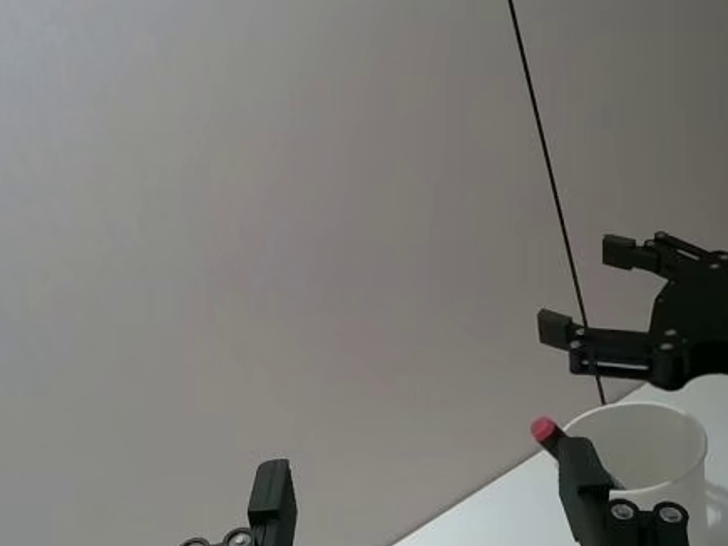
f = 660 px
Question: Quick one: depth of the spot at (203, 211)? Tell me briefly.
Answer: 17.3 in from the camera.

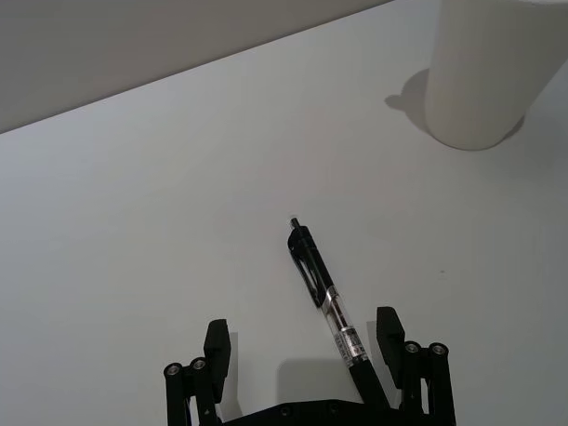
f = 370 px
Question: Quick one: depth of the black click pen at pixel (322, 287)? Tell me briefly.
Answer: 8.2 in from the camera.

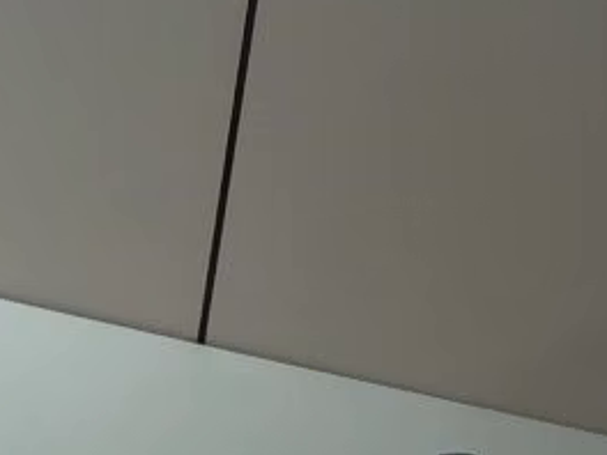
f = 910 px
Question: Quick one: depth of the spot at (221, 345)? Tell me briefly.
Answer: 19.6 in from the camera.

